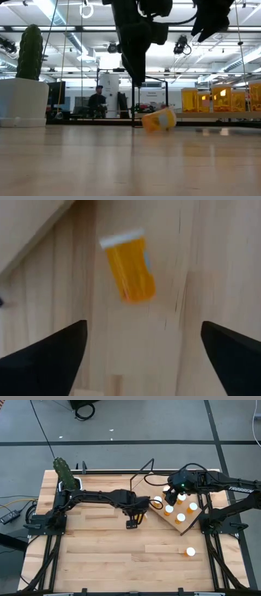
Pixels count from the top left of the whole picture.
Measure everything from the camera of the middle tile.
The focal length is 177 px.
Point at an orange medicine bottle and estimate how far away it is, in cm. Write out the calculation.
Position in the image: (128, 265)
Endpoints: (120, 234), (137, 302)
Size in pixels = sqrt((137 - 120)**2 + (302 - 234)**2) = 70 px
Physical size ~ 8.1 cm
Distance from the camera = focal length * physical size / size in pixels = 177 * 8.1 / 70 = 20.5 cm
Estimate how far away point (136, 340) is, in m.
0.219
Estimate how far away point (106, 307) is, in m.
0.215
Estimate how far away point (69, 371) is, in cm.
8.0
